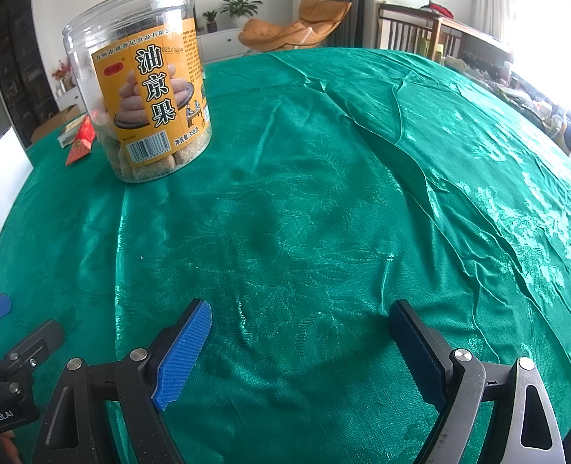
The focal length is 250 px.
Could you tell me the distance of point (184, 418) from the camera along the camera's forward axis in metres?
0.08

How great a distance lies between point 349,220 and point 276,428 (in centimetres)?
11.6

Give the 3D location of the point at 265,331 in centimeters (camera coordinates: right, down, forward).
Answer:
(-1.0, 4.5, 10.8)

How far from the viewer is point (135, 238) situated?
0.15 metres

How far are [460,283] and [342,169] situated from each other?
0.366 ft

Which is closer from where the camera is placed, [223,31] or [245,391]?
[245,391]

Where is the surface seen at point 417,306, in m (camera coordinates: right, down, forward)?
(0.065, 0.037, 0.108)

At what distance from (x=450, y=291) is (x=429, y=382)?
6.5 centimetres

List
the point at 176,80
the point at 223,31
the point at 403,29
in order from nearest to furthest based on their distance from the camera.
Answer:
the point at 176,80
the point at 403,29
the point at 223,31

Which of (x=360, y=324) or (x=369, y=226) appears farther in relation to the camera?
(x=369, y=226)

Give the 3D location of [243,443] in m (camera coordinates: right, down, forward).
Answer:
(-0.018, 0.088, 0.076)

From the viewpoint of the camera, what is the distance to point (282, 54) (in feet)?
1.37

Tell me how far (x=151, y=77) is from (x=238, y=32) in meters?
2.65

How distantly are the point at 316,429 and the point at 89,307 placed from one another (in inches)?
5.61

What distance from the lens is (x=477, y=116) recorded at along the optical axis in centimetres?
25.6

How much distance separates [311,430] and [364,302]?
6.4cm

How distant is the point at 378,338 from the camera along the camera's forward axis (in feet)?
0.33

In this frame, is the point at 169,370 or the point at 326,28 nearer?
the point at 169,370

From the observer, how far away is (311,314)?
11.2cm

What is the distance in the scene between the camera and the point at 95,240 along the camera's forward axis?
14.7cm

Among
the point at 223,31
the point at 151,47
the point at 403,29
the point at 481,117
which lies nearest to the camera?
the point at 151,47

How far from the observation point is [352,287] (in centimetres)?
11.9

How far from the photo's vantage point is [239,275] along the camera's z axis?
0.13 m
